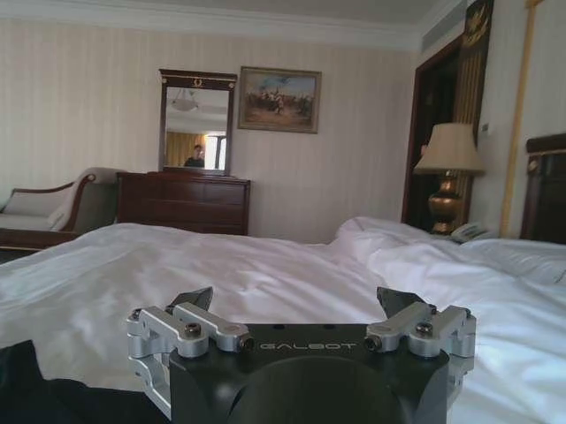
Query: Determine whether the spot at pixel column 266, row 169 or the spot at pixel column 76, row 247 is closer to the camera.
Result: The spot at pixel column 76, row 247
Query: I want to know how far the spot at pixel column 452, row 252 is from the camera. Round it.
Result: 0.8m
Query: the depth at the spot at pixel column 153, row 40? Round it.
Result: 3.4m
